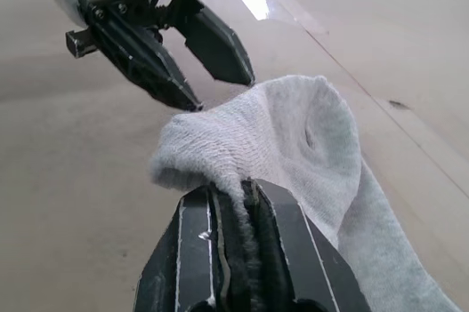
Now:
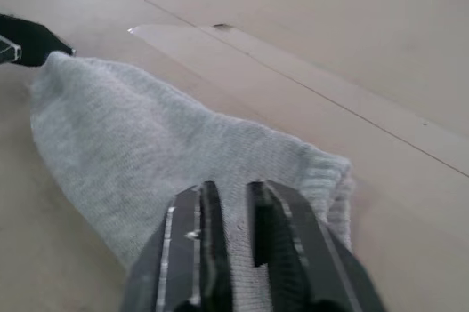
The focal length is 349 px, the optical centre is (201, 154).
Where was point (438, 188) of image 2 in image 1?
out of view
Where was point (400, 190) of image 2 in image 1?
out of view
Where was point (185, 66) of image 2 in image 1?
hidden
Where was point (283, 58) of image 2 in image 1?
[456, 163]
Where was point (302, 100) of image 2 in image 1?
[467, 218]
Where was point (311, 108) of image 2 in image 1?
out of view
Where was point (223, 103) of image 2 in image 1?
[384, 192]
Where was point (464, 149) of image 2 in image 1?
out of view
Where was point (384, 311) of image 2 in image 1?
on the gripper
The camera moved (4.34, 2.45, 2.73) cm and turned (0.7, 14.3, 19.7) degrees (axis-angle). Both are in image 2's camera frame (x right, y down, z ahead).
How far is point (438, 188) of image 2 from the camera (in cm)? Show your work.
Match in image 1: out of view, so can't triangulate
Depth ≈ 14.2 cm
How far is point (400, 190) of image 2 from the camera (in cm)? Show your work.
Match in image 1: out of view, so can't triangulate
Depth ≈ 14.3 cm
